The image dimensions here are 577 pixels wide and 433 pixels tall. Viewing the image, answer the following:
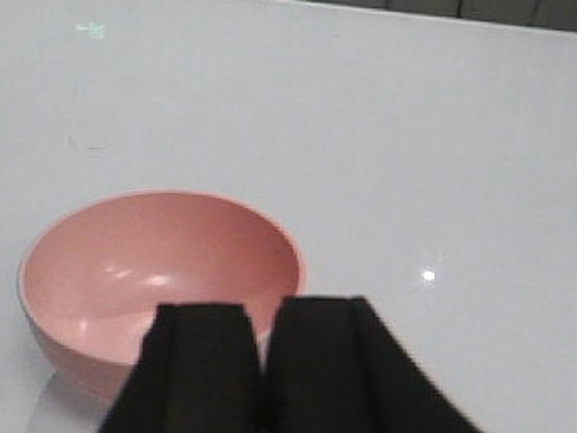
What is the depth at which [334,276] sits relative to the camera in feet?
1.612

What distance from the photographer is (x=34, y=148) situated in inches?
23.20

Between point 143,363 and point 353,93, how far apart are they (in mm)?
631

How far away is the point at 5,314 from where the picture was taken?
441mm

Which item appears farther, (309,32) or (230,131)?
(309,32)

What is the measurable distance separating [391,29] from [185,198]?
477mm

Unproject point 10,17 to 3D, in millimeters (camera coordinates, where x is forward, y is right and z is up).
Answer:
(806, -280, 200)

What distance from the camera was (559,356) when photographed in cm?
45.1

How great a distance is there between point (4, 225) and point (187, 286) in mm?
142

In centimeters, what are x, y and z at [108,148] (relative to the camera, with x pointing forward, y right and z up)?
(59.8, -13.2, 5.0)

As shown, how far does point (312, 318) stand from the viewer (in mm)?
106

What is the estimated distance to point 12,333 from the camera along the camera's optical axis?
0.429m

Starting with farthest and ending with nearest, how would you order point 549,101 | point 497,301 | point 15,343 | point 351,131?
1. point 549,101
2. point 351,131
3. point 497,301
4. point 15,343

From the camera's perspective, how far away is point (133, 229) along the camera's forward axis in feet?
1.445

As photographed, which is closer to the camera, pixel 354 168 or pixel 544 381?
pixel 544 381

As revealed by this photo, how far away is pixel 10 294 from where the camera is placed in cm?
45.4

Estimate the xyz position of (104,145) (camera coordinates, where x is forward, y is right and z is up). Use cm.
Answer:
(60.3, -13.6, 5.2)

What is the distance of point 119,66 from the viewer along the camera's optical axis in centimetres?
72.5

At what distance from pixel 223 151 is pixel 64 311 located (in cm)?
22.6

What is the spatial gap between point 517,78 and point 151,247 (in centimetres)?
45.3

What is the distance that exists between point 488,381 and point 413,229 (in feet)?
0.439

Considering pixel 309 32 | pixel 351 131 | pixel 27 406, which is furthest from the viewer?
pixel 309 32

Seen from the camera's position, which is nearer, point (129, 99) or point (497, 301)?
point (497, 301)
